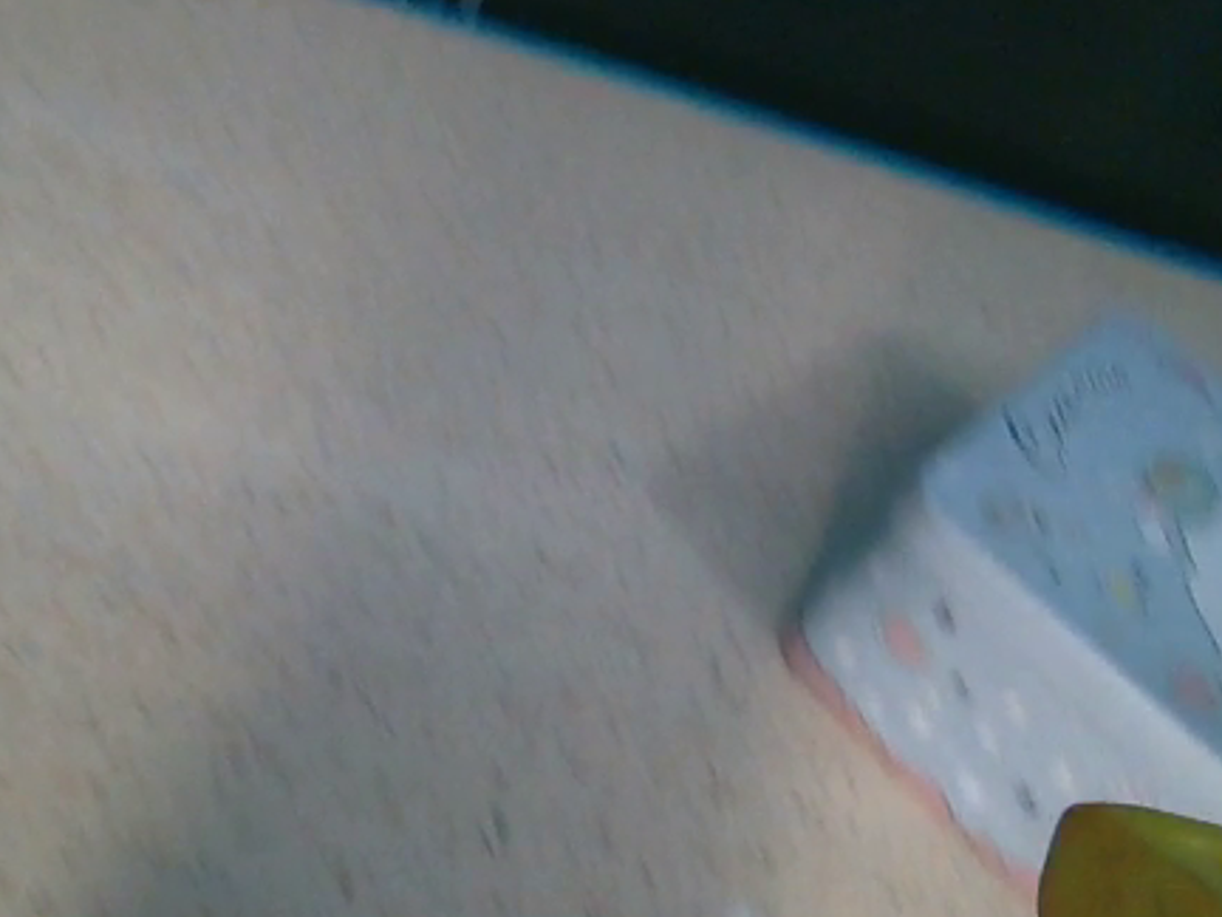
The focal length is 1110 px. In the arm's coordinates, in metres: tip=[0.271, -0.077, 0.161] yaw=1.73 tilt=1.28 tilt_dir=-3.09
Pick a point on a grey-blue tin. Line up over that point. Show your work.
Grey-blue tin: at (1155, 575)
Going straight down, the gripper lands: below the image
Error right in the image ≈ 0.207 m
Error up in the image ≈ 0.142 m
Image right, in the arm's axes = (cos(yaw), sin(yaw)) = (cos(1.73), sin(1.73)) = (-0.159, 0.987)
Image up, in the arm's axes = (-sin(yaw), cos(yaw)) = (-0.987, -0.159)
Move = error right · image right + error up · image up = 0.207 · (-0.159, 0.987) + 0.142 · (-0.987, -0.159) = (-0.173, 0.182) m
Goal = tip + move = (0.271, -0.077) + (-0.173, 0.182) = (0.098, 0.105) m
Length of the move = √((-0.173)² + 0.182²) = 0.251 m
Lined up before moving (within 0.02 m)? 0.251 ≥ 0.02, so no
